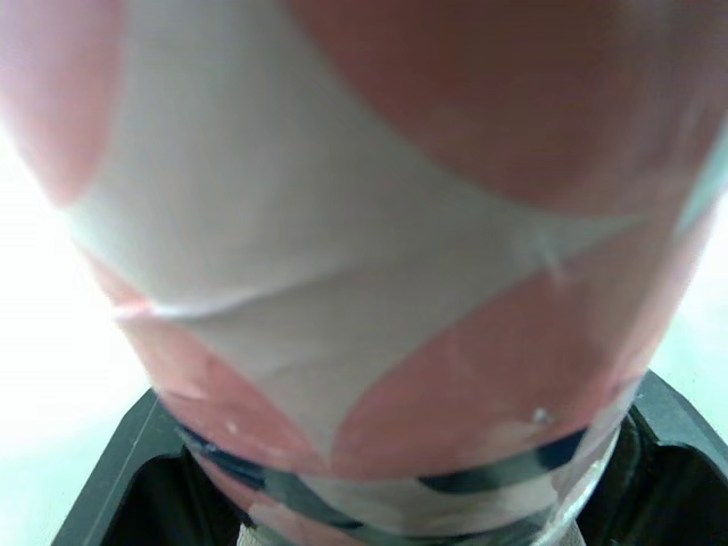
What depth would a depth sensor at the camera report for point x=325, y=56?
=> 5.2 centimeters
What's the z-distance of point x=446, y=123 from the camera?
=> 5.8 centimeters
How far does point x=325, y=56 sit from point x=151, y=418?
=> 5.7 centimeters
What's the range from the camera to point x=510, y=162?
=> 6.7 centimeters
Please compute the straight-line distance between point x=341, y=282 and point x=660, y=389.
=> 5.1 centimeters
Q: distance between point x=510, y=162 and point x=446, y=123?
=> 1.4 centimeters
